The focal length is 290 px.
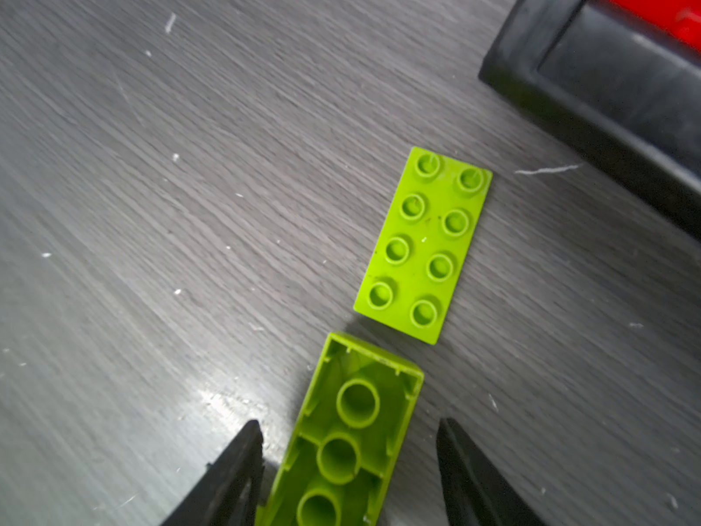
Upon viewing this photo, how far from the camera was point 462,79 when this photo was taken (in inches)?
4.85

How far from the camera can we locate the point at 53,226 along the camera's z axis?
0.449 feet

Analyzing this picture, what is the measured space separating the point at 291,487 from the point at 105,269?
0.115 m

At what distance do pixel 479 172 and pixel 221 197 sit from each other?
105mm

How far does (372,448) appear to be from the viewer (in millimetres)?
90

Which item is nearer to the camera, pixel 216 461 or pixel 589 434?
pixel 216 461

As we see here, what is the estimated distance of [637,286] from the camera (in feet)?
0.340

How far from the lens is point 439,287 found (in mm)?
103

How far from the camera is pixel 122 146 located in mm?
139

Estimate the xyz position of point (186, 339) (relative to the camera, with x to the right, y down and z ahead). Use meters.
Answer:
(-0.067, 0.029, 0.121)

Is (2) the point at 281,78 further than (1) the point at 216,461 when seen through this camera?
Yes

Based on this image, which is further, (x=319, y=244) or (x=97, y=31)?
(x=97, y=31)

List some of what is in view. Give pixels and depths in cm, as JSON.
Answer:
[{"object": "green legos", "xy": [423, 246], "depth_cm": 10.6}]

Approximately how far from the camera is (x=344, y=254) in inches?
4.66

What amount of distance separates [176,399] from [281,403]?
4.3cm

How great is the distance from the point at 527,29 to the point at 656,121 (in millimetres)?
40

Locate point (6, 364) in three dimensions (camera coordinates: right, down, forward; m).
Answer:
(-0.149, 0.041, 0.129)

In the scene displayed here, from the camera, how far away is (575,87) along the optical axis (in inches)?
3.15
